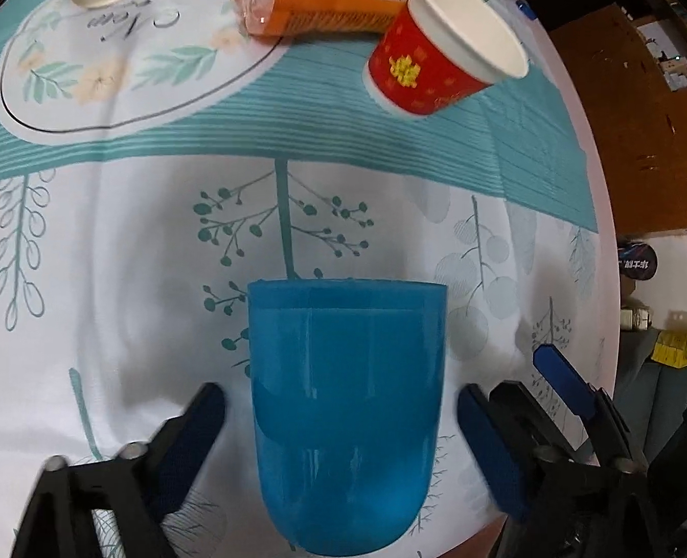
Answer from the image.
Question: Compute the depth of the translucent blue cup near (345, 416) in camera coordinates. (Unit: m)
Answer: About 0.081 meters.

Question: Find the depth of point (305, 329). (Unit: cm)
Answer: Its depth is about 8.1 centimeters.

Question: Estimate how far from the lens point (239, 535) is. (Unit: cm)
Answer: It's 10.8 centimeters away.

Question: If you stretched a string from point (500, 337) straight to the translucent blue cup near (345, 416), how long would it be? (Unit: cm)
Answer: The distance is about 15.4 centimeters.

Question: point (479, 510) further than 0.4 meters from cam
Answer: no

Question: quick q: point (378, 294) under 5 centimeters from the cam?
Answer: no

